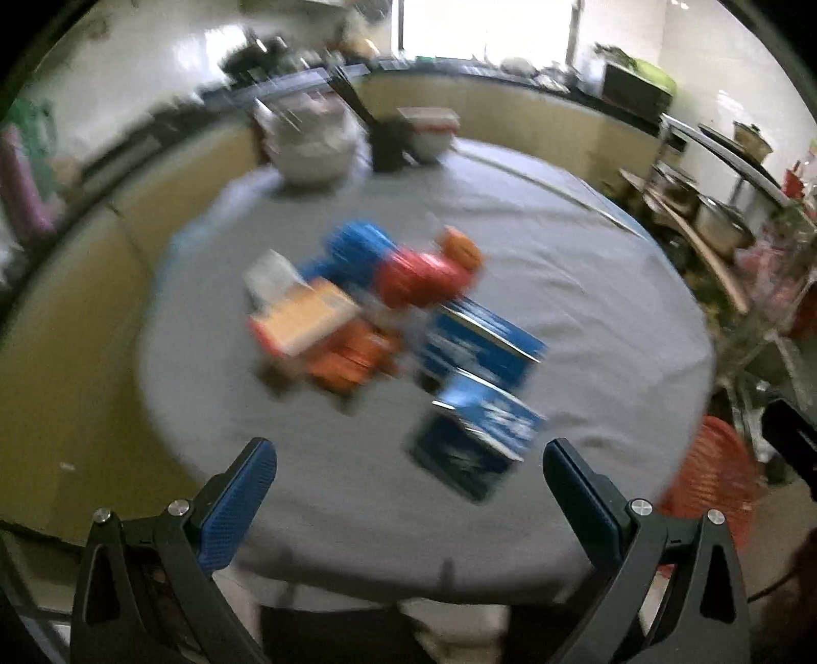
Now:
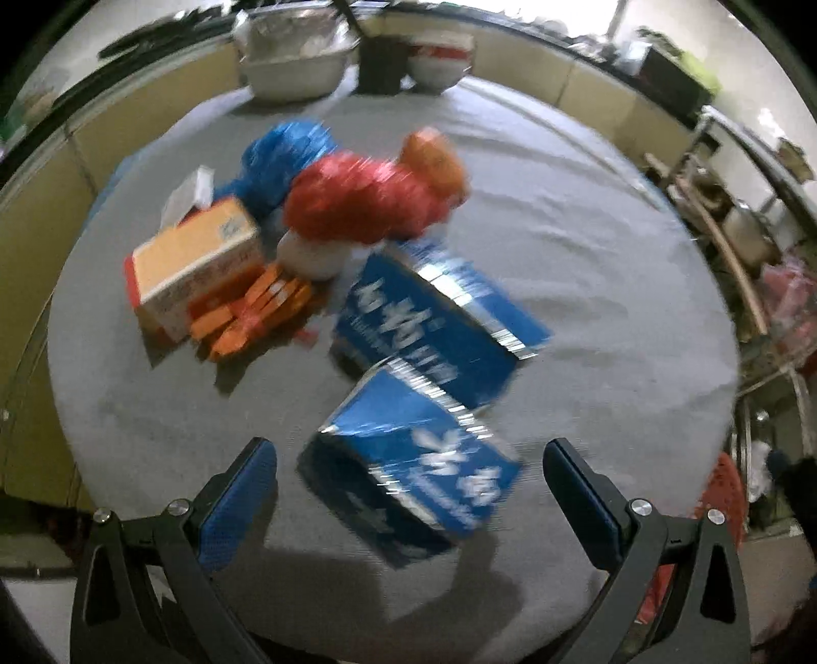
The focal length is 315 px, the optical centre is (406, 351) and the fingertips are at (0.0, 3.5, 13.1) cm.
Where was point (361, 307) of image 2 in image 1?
[432, 343]
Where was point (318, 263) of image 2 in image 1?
[395, 320]
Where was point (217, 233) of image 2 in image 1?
[330, 305]
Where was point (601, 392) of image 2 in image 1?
[594, 379]
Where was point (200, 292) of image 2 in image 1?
[321, 345]
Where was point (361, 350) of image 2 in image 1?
[435, 369]
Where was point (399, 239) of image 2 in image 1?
[445, 299]
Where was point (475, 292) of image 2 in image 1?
[499, 327]
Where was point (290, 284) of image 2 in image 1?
[381, 335]
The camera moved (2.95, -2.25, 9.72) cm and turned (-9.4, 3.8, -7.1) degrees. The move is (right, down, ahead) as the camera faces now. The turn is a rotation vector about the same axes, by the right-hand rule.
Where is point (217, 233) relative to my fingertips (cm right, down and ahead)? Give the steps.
Same point in image 1: (330, 305)
Lens distortion: too large to triangulate
Depth by eye ≈ 14.0 cm
Right of the camera ≈ -10.3 cm
Down from the camera ≈ -6.4 cm
Offset = (right, down, depth) - fingertips = (-10.3, -6.4, 14.0) - (0.0, 3.5, 13.1) = (-10.3, -9.9, 0.9) cm
Between the fingers? no
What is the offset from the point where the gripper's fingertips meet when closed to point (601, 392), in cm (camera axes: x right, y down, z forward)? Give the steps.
Same point in image 1: (594, 379)
Lens distortion: too large to triangulate
Depth by eye ≈ 17.7 cm
Right of the camera ≈ 12.8 cm
Down from the camera ≈ 2.7 cm
Offset = (right, down, depth) - fingertips = (12.8, 2.7, 17.7) - (0.0, 3.5, 13.1) = (12.8, -0.8, 4.6) cm
Between the fingers? no
